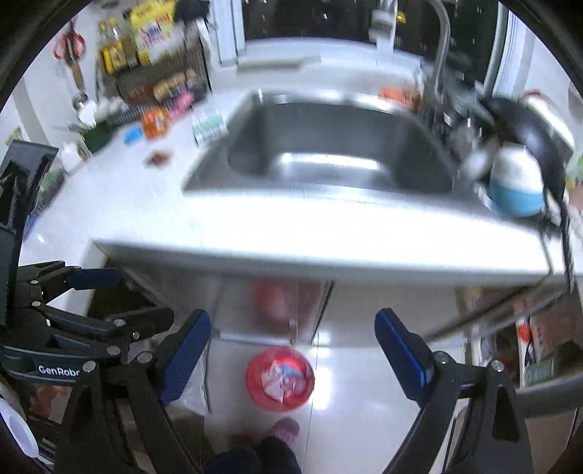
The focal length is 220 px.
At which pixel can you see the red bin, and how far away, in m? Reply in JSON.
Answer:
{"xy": [280, 379], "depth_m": 0.711}

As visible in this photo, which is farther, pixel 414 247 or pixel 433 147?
pixel 433 147

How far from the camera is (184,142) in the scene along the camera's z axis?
341mm

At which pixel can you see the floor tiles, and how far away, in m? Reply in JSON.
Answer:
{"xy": [350, 387], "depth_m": 0.780}

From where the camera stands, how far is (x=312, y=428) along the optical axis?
0.68 metres

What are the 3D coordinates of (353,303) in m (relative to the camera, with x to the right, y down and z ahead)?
(0.126, 0.116, 0.443)

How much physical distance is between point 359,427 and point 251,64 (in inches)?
53.26

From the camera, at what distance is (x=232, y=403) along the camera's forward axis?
732mm

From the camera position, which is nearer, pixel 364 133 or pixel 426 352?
pixel 426 352

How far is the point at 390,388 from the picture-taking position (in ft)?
2.51

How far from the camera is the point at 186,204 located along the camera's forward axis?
0.835ft

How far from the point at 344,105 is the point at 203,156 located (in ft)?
1.28

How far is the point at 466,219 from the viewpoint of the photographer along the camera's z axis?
247 millimetres

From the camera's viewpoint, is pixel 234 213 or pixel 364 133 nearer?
pixel 234 213

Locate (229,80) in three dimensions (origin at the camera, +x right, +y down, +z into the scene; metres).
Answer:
(-0.189, -0.500, 0.507)

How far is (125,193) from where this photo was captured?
27.4 centimetres

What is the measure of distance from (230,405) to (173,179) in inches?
34.47

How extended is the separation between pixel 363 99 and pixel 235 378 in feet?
3.52

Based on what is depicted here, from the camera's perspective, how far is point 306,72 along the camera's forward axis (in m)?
0.49
